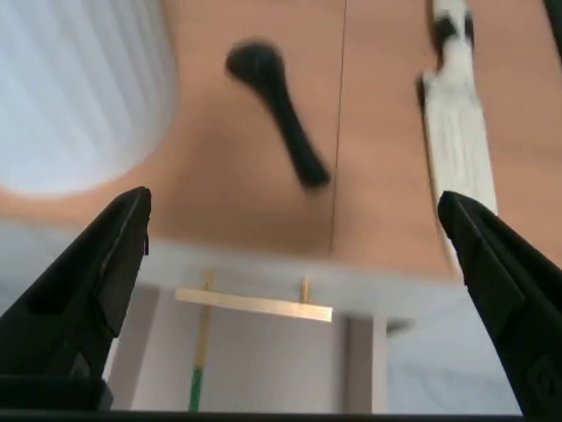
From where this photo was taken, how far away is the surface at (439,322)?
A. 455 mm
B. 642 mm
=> A
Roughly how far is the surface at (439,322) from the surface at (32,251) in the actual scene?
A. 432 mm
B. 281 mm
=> A
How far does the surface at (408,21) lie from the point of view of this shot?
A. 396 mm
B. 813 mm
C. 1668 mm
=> A
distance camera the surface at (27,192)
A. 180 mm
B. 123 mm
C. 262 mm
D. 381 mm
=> C
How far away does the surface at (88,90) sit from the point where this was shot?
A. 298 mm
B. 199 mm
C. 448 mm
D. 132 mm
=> B
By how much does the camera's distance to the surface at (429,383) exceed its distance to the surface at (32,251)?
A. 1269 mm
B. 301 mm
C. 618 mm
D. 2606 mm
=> C
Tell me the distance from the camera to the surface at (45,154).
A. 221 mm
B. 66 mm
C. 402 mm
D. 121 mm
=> A
